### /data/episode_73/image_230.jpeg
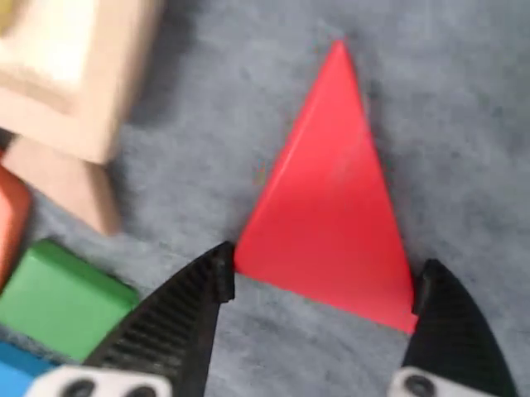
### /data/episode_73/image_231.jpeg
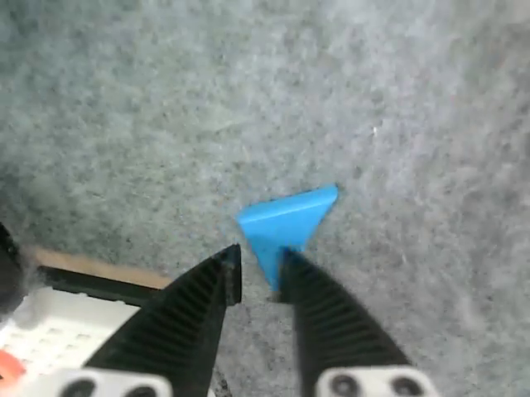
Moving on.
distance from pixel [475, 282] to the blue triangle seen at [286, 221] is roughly 7.9 centimetres
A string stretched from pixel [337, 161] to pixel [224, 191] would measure 4.0 centimetres.
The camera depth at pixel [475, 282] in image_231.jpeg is 14.5 centimetres.
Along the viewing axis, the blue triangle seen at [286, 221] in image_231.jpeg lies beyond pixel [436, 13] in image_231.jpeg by 2.7 centimetres.
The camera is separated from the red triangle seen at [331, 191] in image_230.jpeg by 10.4 centimetres.
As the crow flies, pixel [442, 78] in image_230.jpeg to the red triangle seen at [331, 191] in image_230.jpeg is 3.8 centimetres.
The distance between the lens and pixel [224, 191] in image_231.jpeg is 13.1 centimetres.
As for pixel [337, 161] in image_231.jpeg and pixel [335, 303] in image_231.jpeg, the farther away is pixel [337, 161] in image_231.jpeg.
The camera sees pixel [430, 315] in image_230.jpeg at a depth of 9.3 centimetres.
